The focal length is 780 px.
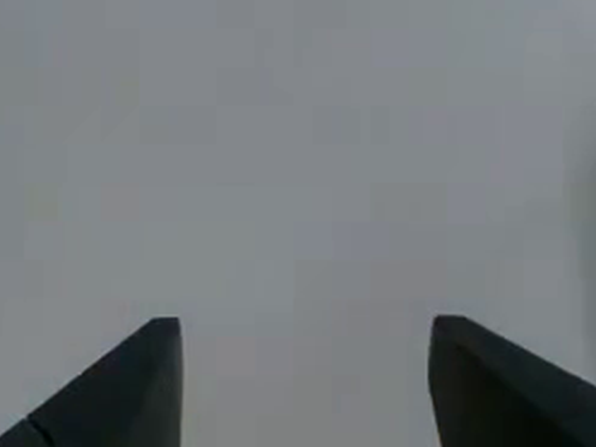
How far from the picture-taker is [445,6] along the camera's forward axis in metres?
0.34

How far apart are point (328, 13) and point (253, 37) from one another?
3.4 centimetres

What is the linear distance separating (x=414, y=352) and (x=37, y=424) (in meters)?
0.26

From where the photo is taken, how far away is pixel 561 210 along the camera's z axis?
337 millimetres

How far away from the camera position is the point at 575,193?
1.109 feet

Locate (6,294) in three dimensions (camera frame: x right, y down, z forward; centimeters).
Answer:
(-11.8, 2.9, 31.1)

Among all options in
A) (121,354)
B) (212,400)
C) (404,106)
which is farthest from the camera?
(404,106)

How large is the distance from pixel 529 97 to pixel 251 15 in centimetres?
12.4

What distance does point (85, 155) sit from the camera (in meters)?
0.32

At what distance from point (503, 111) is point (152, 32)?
153 mm

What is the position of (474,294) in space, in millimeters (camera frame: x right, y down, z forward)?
(72, 29, 328)

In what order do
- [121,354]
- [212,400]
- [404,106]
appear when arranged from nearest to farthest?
[121,354], [212,400], [404,106]

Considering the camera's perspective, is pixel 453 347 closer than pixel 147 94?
Yes

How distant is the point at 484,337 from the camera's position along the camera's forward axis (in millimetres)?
99

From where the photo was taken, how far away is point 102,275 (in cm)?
31.6

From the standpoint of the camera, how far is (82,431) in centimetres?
7.2

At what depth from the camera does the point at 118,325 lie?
0.31 m

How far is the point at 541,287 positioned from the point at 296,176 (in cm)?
11.1

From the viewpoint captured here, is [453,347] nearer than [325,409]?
Yes

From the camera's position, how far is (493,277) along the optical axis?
1.082 feet

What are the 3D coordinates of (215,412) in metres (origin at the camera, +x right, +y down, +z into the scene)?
(-0.033, 0.075, 0.312)
